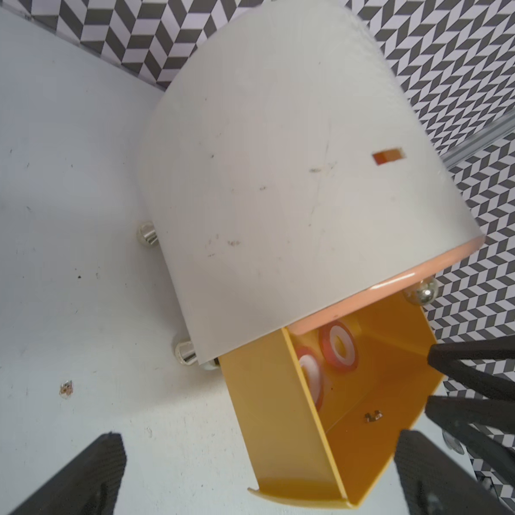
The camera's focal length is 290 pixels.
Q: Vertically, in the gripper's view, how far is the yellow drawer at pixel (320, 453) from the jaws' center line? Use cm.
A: The TCP, moving up or down in the tool frame to center on the yellow drawer, needs to go 6.5 cm down.
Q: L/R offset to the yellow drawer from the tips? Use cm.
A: To be in line with the yellow drawer, the fingertips should slide 4.4 cm right.
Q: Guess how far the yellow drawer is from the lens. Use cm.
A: The yellow drawer appears at a camera distance of 15.6 cm.
